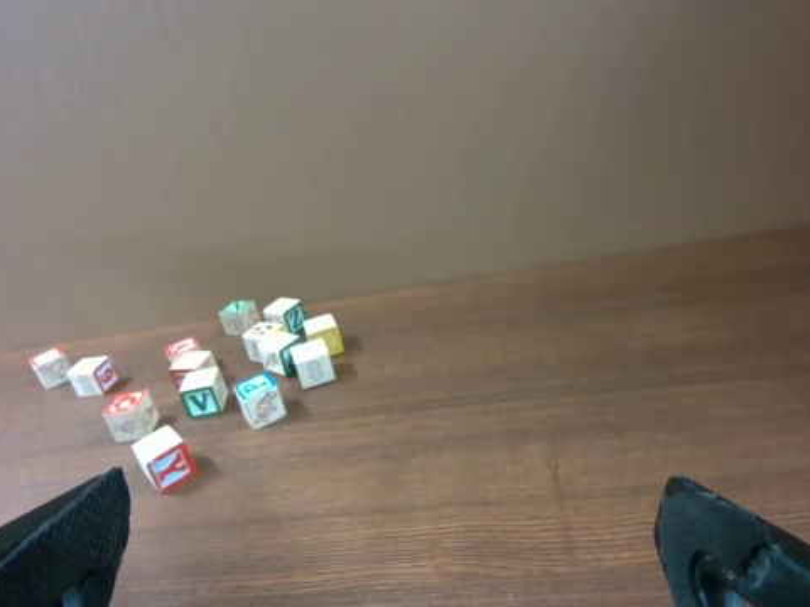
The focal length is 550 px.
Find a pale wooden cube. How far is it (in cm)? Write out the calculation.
Position in the image: (257, 393)
Endpoints: (250, 377), (270, 422)
Apparent span = √((270 - 250)² + (422 - 377)²) = 49 px
True span ≈ 3.9 cm
Distance from the camera = focal length × true span / apparent span = 550 × 3.9 / 49 = 43.8 cm
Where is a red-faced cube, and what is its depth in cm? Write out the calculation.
Position in the image: (159, 449)
Endpoints: (149, 433), (180, 484)
Apparent span = √((180 - 149)² + (484 - 433)²) = 60 px
True span ≈ 4.3 cm
Distance from the camera = focal length × true span / apparent span = 550 × 4.3 / 60 = 39.4 cm
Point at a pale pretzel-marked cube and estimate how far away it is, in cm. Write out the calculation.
Position in the image: (309, 353)
Endpoints: (307, 343), (319, 384)
Apparent span = √((319 - 307)² + (384 - 343)²) = 43 px
True span ≈ 3.7 cm
Distance from the camera = focal length × true span / apparent span = 550 × 3.7 / 43 = 47.3 cm
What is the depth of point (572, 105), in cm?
54.7
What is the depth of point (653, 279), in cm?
54.5
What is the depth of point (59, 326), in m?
0.69
